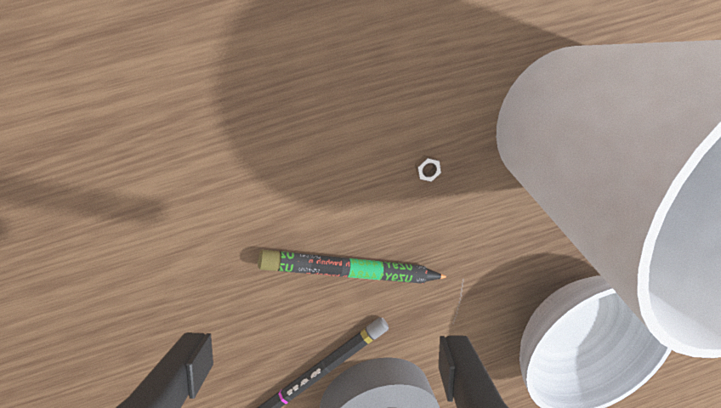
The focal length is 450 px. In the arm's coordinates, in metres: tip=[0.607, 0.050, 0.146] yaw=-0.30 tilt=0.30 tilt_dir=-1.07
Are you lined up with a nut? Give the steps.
Nut: at (432, 172)
Where the gripper would land: (299, 220)
Gap right in the picture ≈ 0.059 m
Gap up in the picture ≈ 0.019 m
Picture right, in the arm's axes = (cos(yaw), sin(yaw)) = (cos(-0.30), sin(-0.30)) = (0.955, -0.296)
Picture up, in the arm's axes = (-sin(yaw), cos(yaw)) = (0.296, 0.955)
Move = gap right * picture right + gap up * picture up = 0.059 * (0.955, -0.296) + 0.019 * (0.296, 0.955) = (0.062, 0.001) m
Goal = tip + move = (0.607, 0.050) + (0.062, 0.001) = (0.669, 0.051) m
Length of the move = sqrt(0.062^2 + 0.001^2) = 0.062 m
Lined up (within 0.02 m)? 0.062 >= 0.02, so no
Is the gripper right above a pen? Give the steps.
Pen: at (344, 267)
Where the gripper would land: (299, 220)
Gap right in the picture ≈ 0.018 m
Gap up in the picture ≈ -0.022 m
Picture right, in the arm's axes = (cos(yaw), sin(yaw)) = (cos(-0.30), sin(-0.30)) = (0.955, -0.296)
Picture up, in the arm's axes = (-sin(yaw), cos(yaw)) = (0.296, 0.955)
Move = gap right * picture right + gap up * picture up = 0.018 * (0.955, -0.296) + (-0.022) * (0.296, 0.955) = (0.011, -0.026) m
Goal = tip + move = (0.607, 0.050) + (0.011, -0.026) = (0.618, 0.024) m
Length of the move = sqrt(0.011^2 + (-0.026)^2) = 0.028 m
Lined up (within 0.02 m)? 0.028 >= 0.02, so no
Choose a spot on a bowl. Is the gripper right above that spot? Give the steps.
Bowl: at (587, 348)
Where the gripper would land: (299, 220)
Gap right in the picture ≈ 0.164 m
Gap up in the picture ≈ -0.101 m
Picture right, in the arm's axes = (cos(yaw), sin(yaw)) = (cos(-0.30), sin(-0.30)) = (0.955, -0.296)
Picture up, in the arm's axes = (-sin(yaw), cos(yaw)) = (0.296, 0.955)
Move = gap right * picture right + gap up * picture up = 0.164 * (0.955, -0.296) + (-0.101) * (0.296, 0.955) = (0.127, -0.145) m
Goal = tip + move = (0.607, 0.050) + (0.127, -0.145) = (0.734, -0.095) m
Length of the move = sqrt(0.127^2 + (-0.145)^2) = 0.193 m
Lined up (within 0.02 m)? 0.193 >= 0.02, so no
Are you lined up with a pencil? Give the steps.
Pencil: at (327, 364)
Where the gripper would land: (299, 220)
Gap right in the picture ≈ 0.009 m
Gap up in the picture ≈ -0.080 m
Picture right, in the arm's axes = (cos(yaw), sin(yaw)) = (cos(-0.30), sin(-0.30)) = (0.955, -0.296)
Picture up, in the arm's axes = (-sin(yaw), cos(yaw)) = (0.296, 0.955)
Move = gap right * picture right + gap up * picture up = 0.009 * (0.955, -0.296) + (-0.080) * (0.296, 0.955) = (-0.015, -0.079) m
Goal = tip + move = (0.607, 0.050) + (-0.015, -0.079) = (0.592, -0.029) m
Length of the move = sqrt((-0.015)^2 + (-0.079)^2) = 0.080 m
Lined up (within 0.02 m)? 0.080 >= 0.02, so no
